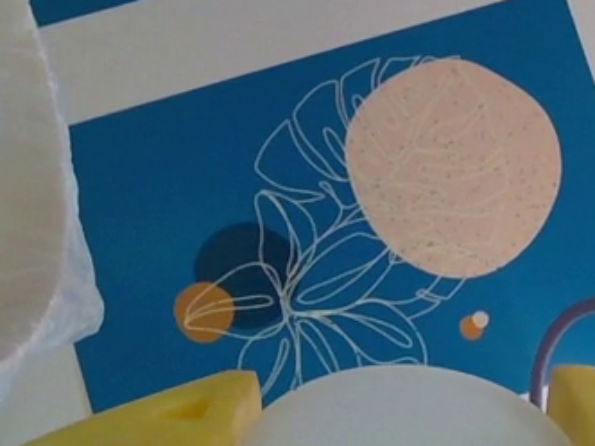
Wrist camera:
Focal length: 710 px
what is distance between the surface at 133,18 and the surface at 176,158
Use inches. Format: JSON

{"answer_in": 6.3}

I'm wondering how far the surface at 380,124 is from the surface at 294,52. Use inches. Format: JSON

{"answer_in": 4.8}

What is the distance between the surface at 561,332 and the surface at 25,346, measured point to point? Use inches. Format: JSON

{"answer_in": 24.2}

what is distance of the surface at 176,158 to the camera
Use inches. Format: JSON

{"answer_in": 30.1}

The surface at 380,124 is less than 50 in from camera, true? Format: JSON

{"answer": true}

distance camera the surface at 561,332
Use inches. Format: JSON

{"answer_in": 29.1}

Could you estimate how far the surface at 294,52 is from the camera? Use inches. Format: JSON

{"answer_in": 29.9}

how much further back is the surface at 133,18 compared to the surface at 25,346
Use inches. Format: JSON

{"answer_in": 20.2}

